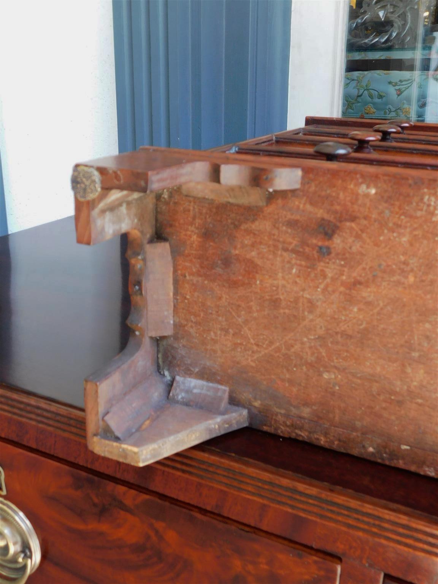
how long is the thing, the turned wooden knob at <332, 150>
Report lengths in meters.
about 0.031m
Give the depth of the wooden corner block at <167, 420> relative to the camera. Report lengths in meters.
about 0.738m
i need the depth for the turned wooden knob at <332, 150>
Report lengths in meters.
about 0.708m
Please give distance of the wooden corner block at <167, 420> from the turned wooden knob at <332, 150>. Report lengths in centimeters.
about 25.2cm
